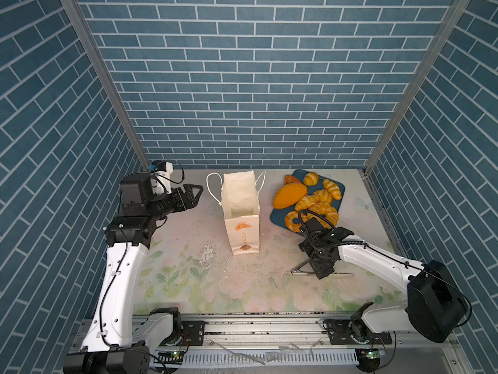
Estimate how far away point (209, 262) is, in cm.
91.3
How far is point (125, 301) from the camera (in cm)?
40.9
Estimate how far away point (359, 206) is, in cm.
109.9
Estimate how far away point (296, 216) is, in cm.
102.7
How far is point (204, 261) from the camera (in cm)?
91.8
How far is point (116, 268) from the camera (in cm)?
42.9
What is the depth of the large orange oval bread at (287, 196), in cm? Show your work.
Endpoints: (273, 207), (301, 184)
Real span ≈ 17.0 cm
Apparent span = sqrt((301 - 273)^2 + (207 - 184)^2) = 36 px
Focal length ≈ 230 px
Depth = focal length * real span / apparent span = 230 * 17.0 / 36 = 108.6 cm
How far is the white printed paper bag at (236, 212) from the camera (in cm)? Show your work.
Endpoints: (236, 170), (236, 255)
Real span ≈ 34.0 cm
Apparent span = 255 - 170 = 85 px
Depth = focal length * real span / apparent span = 230 * 34.0 / 85 = 92.0 cm
